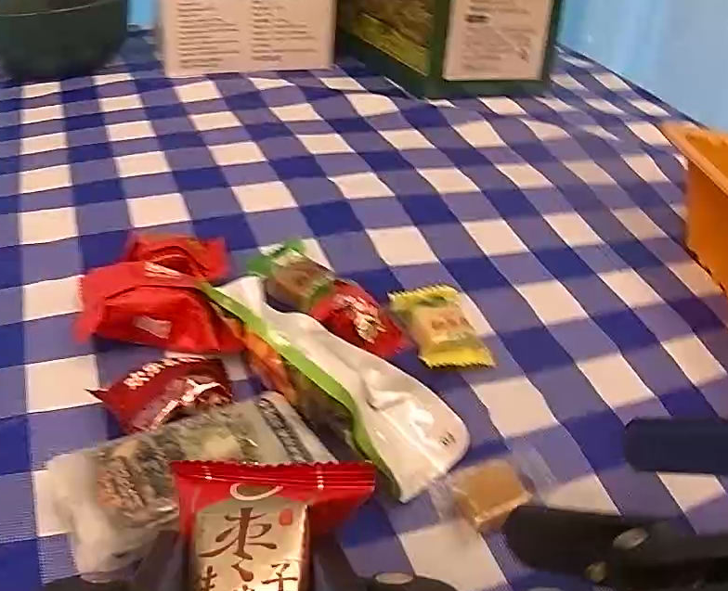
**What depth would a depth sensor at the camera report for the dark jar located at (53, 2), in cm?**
47.8cm.

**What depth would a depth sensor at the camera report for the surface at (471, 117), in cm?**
48.1cm.

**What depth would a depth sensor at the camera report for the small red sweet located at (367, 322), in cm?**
27.0cm.

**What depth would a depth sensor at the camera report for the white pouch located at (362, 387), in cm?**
23.6cm.

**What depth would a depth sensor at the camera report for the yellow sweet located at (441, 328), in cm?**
28.4cm.

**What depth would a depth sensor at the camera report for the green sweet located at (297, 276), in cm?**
29.7cm.

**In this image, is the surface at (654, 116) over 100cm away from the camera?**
No.

